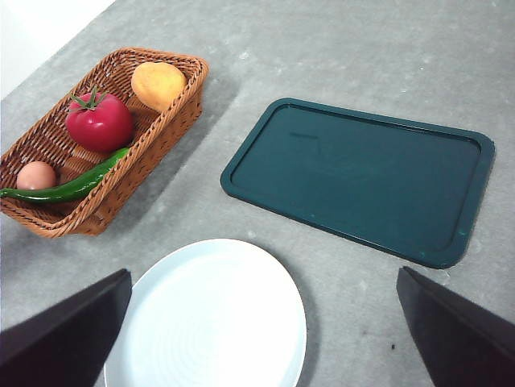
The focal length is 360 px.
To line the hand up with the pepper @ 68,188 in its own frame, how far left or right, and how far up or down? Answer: Left 23.5cm, down 8.2cm.
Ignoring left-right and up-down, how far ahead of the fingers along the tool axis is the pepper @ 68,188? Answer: 30.8cm.
